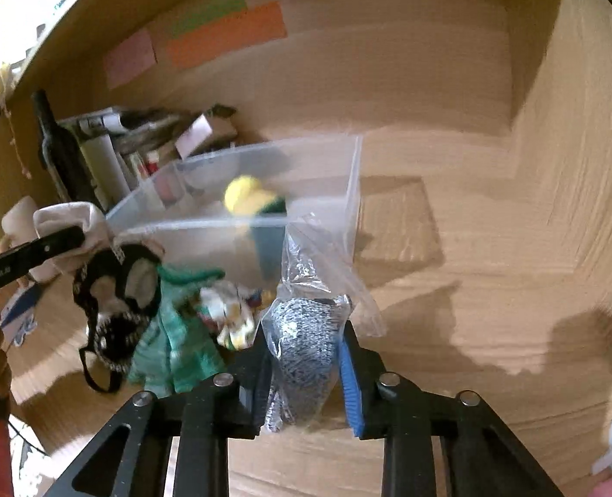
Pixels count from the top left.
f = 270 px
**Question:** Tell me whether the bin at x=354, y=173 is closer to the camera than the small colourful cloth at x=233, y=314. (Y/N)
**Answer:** N

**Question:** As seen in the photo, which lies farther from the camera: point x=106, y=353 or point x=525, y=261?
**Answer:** point x=525, y=261

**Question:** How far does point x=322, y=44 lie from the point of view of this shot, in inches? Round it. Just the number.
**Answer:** 11

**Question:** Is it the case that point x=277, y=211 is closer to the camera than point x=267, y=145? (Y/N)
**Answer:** Y

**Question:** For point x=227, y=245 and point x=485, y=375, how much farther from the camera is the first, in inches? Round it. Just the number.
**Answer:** 2

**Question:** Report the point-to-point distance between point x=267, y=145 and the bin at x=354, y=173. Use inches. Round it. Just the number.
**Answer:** 6

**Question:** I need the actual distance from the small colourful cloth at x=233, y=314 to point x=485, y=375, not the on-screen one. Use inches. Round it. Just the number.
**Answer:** 6

